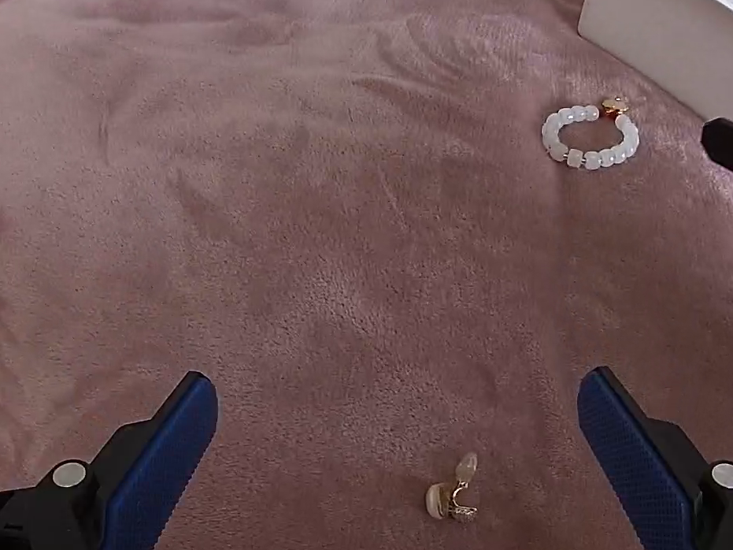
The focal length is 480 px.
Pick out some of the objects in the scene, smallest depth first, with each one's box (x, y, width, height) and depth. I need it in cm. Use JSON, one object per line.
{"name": "small gold earring", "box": [426, 453, 52, 69], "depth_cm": 14.8}
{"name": "white bead bracelet", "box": [542, 99, 98, 72], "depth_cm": 29.4}

